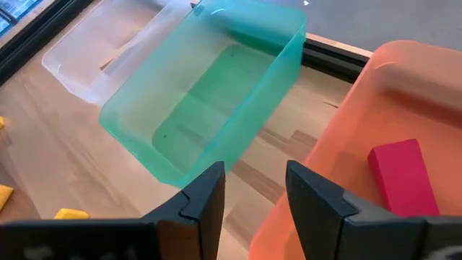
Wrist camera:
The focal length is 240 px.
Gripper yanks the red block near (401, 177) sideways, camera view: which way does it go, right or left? Left
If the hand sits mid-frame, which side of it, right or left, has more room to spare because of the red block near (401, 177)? Left
